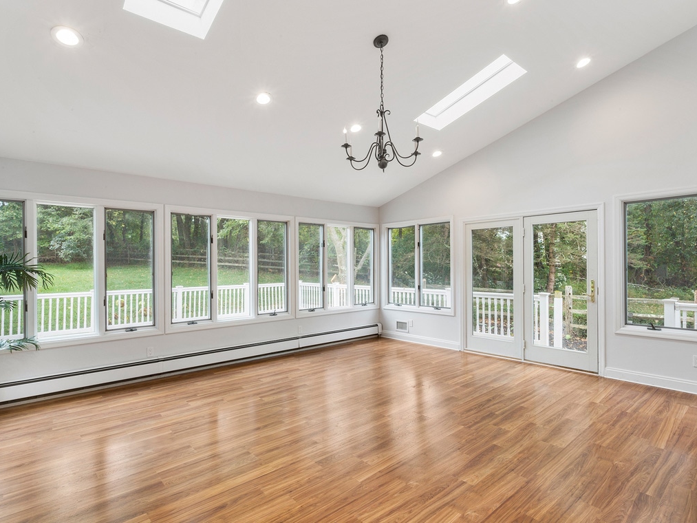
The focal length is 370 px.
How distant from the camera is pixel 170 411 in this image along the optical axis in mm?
3563

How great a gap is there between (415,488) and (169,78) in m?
3.71

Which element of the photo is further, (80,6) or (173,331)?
(173,331)

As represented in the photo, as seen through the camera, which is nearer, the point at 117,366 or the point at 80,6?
the point at 80,6

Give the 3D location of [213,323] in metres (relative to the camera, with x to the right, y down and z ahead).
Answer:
(-1.89, 0.87, 5.05)

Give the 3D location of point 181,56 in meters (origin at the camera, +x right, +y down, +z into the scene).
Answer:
(-1.35, -1.66, 2.93)

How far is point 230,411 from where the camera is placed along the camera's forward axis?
3.56 m

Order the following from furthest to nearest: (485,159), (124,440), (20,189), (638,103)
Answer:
(485,159) → (638,103) → (20,189) → (124,440)

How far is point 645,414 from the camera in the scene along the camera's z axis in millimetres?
3534

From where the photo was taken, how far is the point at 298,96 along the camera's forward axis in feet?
12.3

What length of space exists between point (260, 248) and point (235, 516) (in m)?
4.03

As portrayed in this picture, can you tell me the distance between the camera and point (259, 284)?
563 cm

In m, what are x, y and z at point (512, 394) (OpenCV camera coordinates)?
(1.79, 1.46, 4.06)

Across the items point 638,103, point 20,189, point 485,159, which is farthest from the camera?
point 485,159

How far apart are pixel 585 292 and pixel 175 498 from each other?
505 centimetres

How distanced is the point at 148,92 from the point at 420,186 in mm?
4625

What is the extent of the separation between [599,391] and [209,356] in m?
4.78

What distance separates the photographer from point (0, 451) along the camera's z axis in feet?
9.13

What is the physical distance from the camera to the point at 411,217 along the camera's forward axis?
268 inches

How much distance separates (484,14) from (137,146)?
3700mm

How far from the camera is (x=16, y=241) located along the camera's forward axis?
12.4 ft

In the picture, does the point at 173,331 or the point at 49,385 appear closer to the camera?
the point at 49,385

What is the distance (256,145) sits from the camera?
14.5 ft
